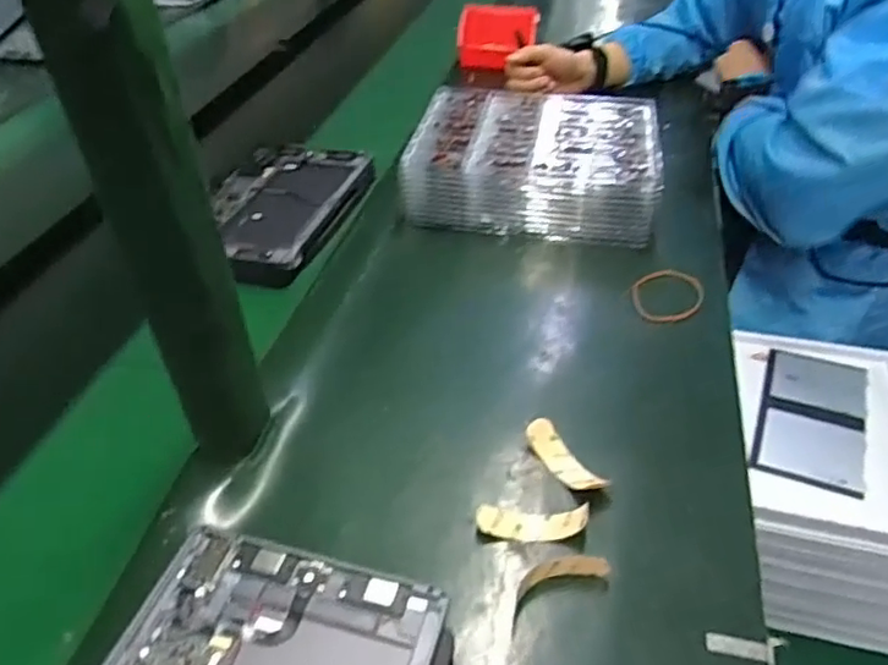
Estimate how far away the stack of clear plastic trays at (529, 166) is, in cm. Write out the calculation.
Edges: (399, 158), (663, 180)
Physical size: about 29.7 cm
Apparent size = sqrt((663 - 399)^2 + (180 - 158)^2) = 265 px
Focal length: about 710 px
Distance from the camera = focal length * physical size / apparent size = 710 * 29.7 / 265 = 79.6 cm
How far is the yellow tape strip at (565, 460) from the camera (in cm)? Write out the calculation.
Edges: (530, 421), (595, 490)
Physical size: about 6.7 cm
Apparent size = sqrt((595 - 530)^2 + (490 - 421)^2) = 95 px
Distance from the camera = focal length * physical size / apparent size = 710 * 6.7 / 95 = 50.1 cm
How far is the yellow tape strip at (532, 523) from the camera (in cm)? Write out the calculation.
Edges: (475, 524), (588, 522)
Physical size: about 7.4 cm
Apparent size = sqrt((588 - 475)^2 + (524 - 522)^2) = 113 px
Distance from the camera = focal length * physical size / apparent size = 710 * 7.4 / 113 = 46.5 cm
